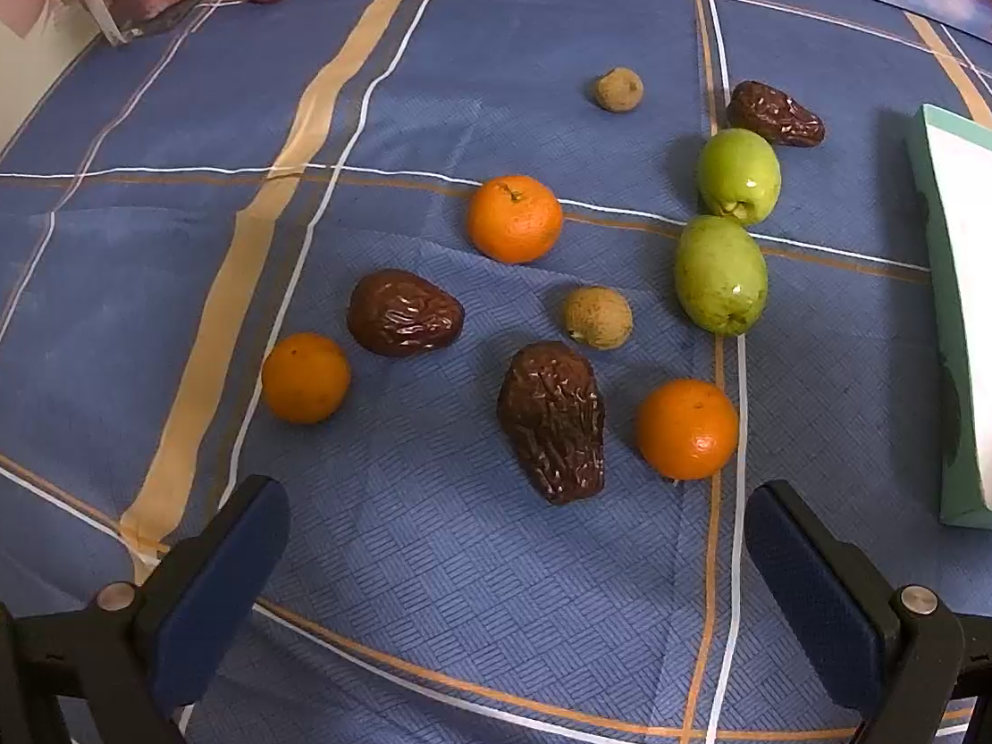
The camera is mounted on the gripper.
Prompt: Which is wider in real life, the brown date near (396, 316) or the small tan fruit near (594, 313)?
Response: The brown date.

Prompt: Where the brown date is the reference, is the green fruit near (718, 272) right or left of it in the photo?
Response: Right.

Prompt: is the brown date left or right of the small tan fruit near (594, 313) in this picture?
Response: Left.

